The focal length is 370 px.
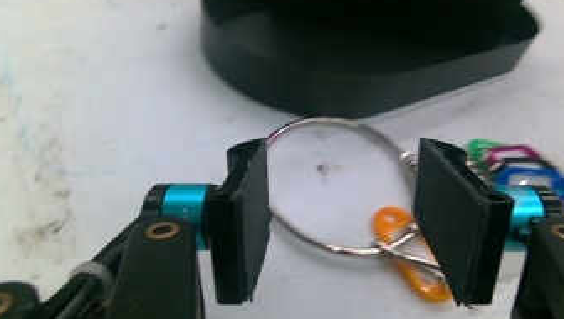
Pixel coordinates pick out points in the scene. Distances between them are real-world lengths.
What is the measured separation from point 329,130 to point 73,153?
12.8cm

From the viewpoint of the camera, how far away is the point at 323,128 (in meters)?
0.209

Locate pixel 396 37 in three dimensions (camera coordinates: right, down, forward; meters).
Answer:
(0.094, -0.099, 0.292)

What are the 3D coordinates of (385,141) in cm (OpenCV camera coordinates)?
(6.0, -1.0, 20.7)

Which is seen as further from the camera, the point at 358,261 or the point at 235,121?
the point at 235,121

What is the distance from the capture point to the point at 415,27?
285 millimetres

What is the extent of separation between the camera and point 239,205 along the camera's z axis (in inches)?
3.03

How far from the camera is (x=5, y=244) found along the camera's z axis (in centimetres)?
14.1

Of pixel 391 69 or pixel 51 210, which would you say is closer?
pixel 51 210

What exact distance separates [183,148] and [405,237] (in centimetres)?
11.4

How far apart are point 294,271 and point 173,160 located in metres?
0.079

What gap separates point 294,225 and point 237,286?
8.2 centimetres

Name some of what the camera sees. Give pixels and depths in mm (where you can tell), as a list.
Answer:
- orange tag (390, 224): 166 mm
- ring (334, 120)

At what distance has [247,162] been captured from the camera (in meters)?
0.093

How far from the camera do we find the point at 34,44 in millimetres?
225

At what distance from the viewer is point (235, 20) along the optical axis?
277 millimetres

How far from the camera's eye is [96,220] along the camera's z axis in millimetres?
151

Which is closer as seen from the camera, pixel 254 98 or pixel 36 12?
pixel 254 98
